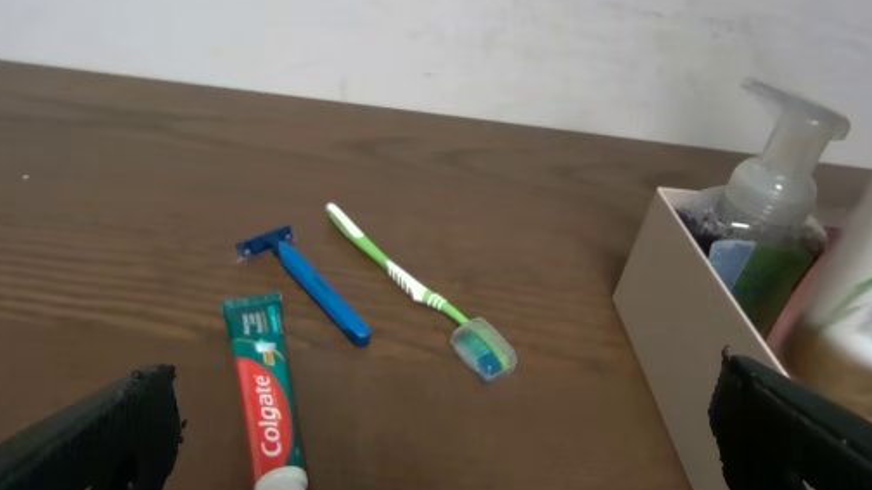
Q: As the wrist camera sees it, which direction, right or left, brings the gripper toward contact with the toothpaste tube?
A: left
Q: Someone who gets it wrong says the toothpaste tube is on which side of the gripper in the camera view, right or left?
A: right
